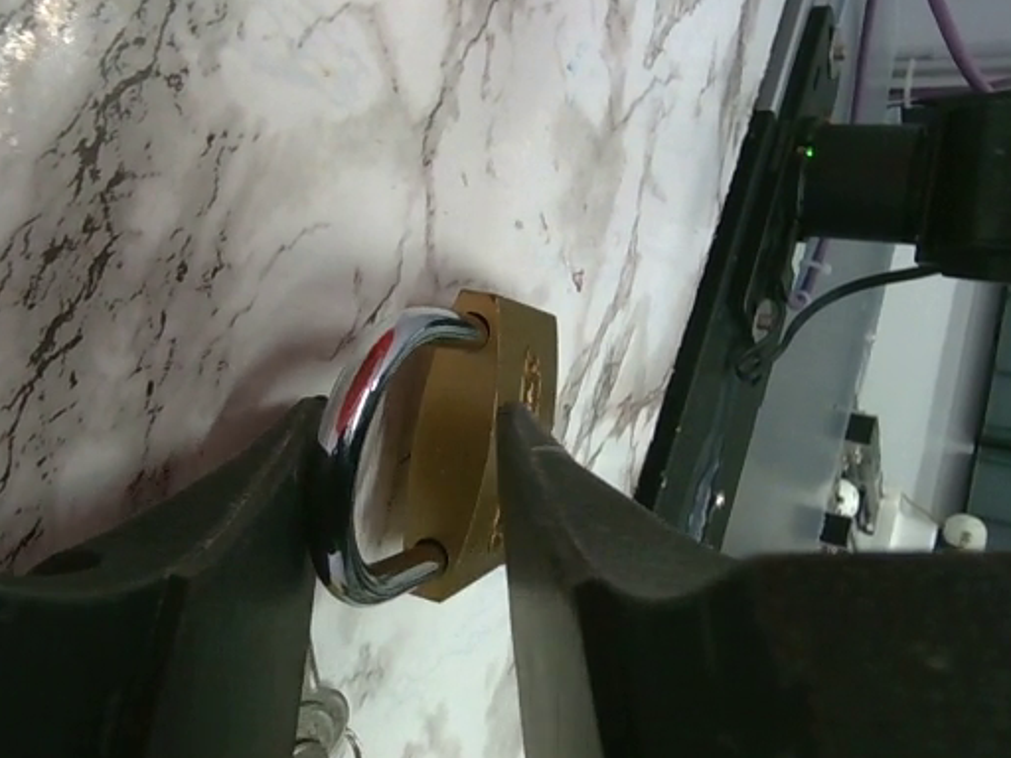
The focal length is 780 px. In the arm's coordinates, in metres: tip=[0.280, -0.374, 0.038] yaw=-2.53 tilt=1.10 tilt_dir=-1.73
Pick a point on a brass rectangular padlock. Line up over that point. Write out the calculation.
Brass rectangular padlock: pixel (451, 498)
Going straight down, the gripper lands at: (337, 401)
Offset right in the picture: about 0.013 m
Offset up in the picture: about -0.021 m
Picture right, in the arm's axes = (cos(yaw), sin(yaw)) = (cos(-2.53), sin(-2.53)) = (-0.819, -0.574)
Picture up, in the arm's axes = (-sin(yaw), cos(yaw)) = (0.574, -0.819)
Move = offset right * picture right + offset up * picture up = 0.013 * (-0.819, -0.574) + (-0.021) * (0.574, -0.819) = (-0.023, 0.010) m
New position = tip + move = (0.280, -0.374) + (-0.023, 0.010) = (0.257, -0.364) m
Length of the move = sqrt((-0.023)^2 + 0.010^2) = 0.025 m
Lined up before the move (within 0.02 m)? 0.025 >= 0.02, so no
